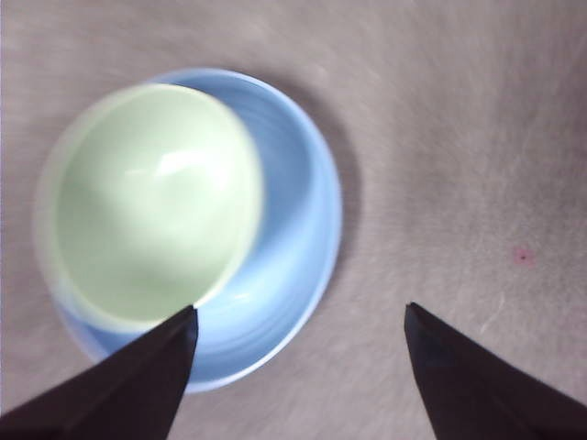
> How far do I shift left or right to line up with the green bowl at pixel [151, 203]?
The TCP must translate sideways to align with the green bowl at pixel [151, 203], by 4.2 inches to the left.
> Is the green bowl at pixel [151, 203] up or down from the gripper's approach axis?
In the gripper frame, the vertical direction toward the green bowl at pixel [151, 203] is down.
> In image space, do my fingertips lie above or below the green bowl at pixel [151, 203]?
The fingertips appear below the green bowl at pixel [151, 203] in the photo.
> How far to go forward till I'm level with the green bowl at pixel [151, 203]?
In the pointing direction, the distance still to close between the jaws and the green bowl at pixel [151, 203] is 7.0 inches.
